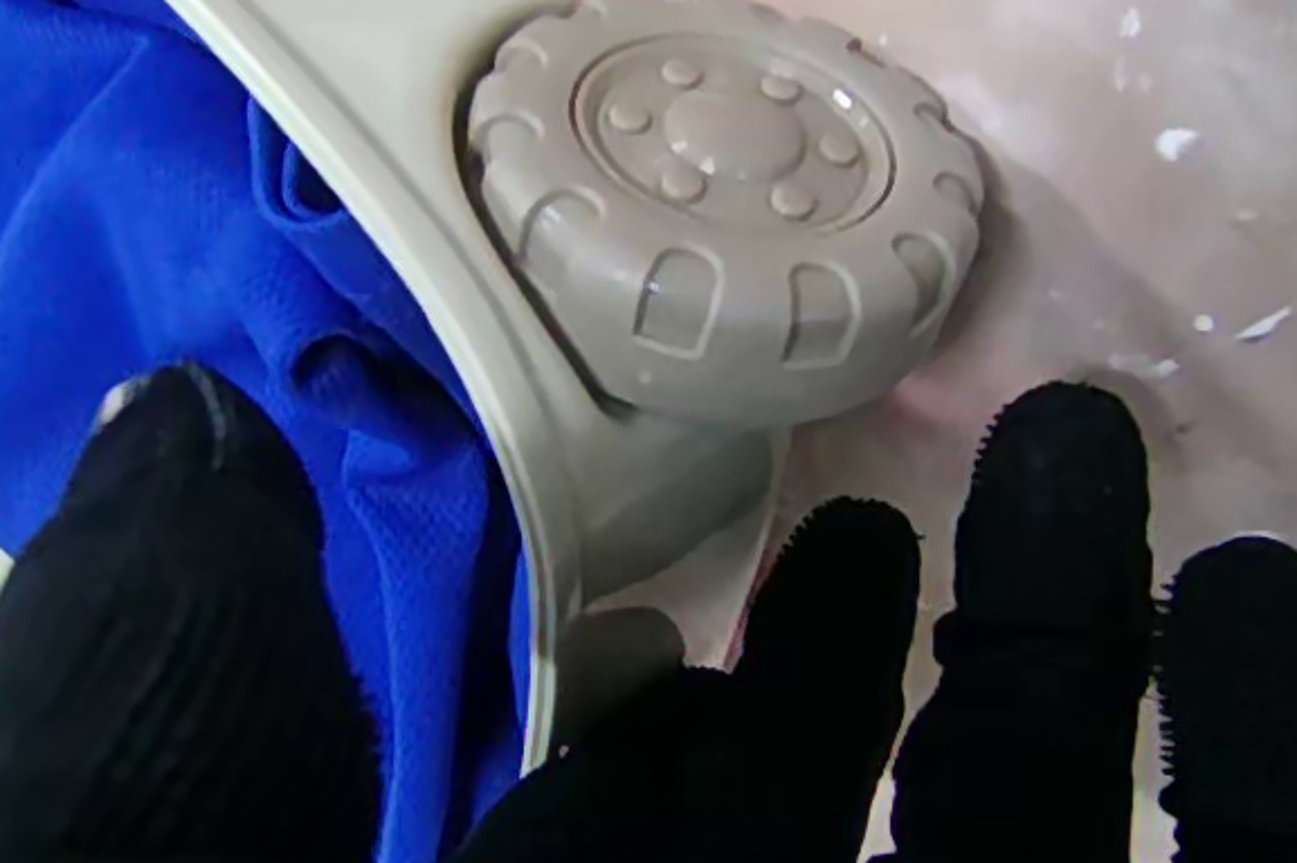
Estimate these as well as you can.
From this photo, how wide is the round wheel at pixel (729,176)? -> 5.2 cm
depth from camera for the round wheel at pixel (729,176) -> 12.3 cm
